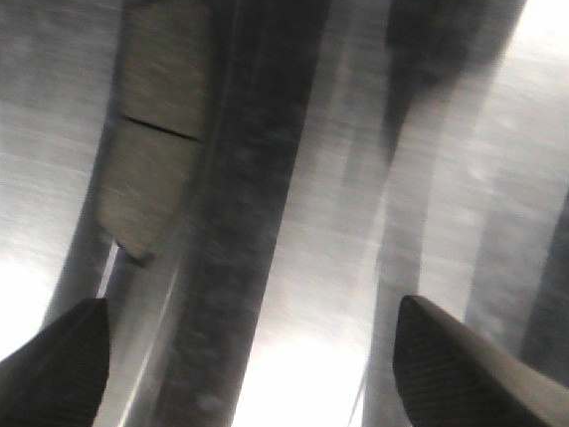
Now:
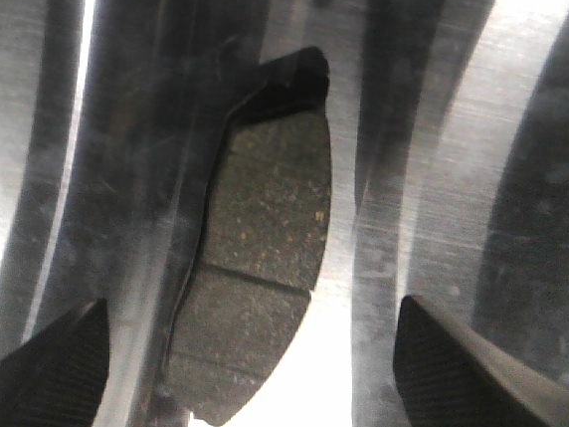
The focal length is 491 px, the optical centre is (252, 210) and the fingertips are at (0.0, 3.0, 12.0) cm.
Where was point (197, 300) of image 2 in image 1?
[119, 146]
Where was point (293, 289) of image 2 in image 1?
[188, 137]
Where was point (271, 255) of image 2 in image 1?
[168, 108]
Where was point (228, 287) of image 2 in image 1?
[139, 135]
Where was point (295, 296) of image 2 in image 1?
[191, 143]
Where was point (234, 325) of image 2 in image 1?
[147, 168]
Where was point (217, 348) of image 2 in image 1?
[137, 188]
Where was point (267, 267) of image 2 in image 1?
[166, 118]
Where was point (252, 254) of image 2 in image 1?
[155, 107]
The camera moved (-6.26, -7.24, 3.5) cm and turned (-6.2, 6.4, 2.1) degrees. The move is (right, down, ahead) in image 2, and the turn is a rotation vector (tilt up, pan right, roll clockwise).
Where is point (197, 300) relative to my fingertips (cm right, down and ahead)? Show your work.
Match in image 1: (119, 146)
Lens distortion: small
Without the rotation = (119, 146) rotated by (6.2, -6.4, -2.1) degrees = (51, 94)
Shift in y = 94 - 300 = -206 px
Pixels from centre = 94 - 210 = -116 px
Depth = (focal length · move down - pixels from centre · move ahead) / shift = (491 · (-7.24) - (-116) · 3.5) / (-206) = (-3554.84 - (-406)) / (-206) = -3148.84 / (-206) = 15.3 cm
Right of the camera = (x - centre x) · depth / focal length = (197 - 252) · 15.3 / 491 = -1.7 cm
Down from the camera = (y - centre y) · depth / focal length = (300 - 210) · 15.3 / 491 = 2.8 cm
Offset = (right, down, depth) - fingertips = (-1.7, 2.8, 15.3) - (0.0, 3.0, 12.0) = (-1.7, -0.2, 3.3) cm
Between the fingers? no
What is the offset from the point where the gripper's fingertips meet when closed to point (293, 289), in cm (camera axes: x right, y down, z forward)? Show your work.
Match in image 1: (188, 137)
Lens distortion: small
Without the rotation = (188, 137) rotated by (6.2, -6.4, -2.1) degrees = (125, 83)
Shift in y = 83 - 289 = -206 px
Pixels from centre = 83 - 210 = -127 px
Depth = (focal length · move down - pixels from centre · move ahead) / shift = (491 · (-7.24) - (-127) · 3.5) / (-206) = (-3554.84 - (-444.5)) / (-206) = -3110.34 / (-206) = 15.1 cm
Right of the camera = (x - centre x) · depth / focal length = (293 - 252) · 15.1 / 491 = 1.3 cm
Down from the camera = (y - centre y) · depth / focal length = (289 - 210) · 15.1 / 491 = 2.4 cm
Offset = (right, down, depth) - fingertips = (1.3, 2.4, 15.1) - (0.0, 3.0, 12.0) = (1.3, -0.6, 3.1) cm
Between the fingers? no
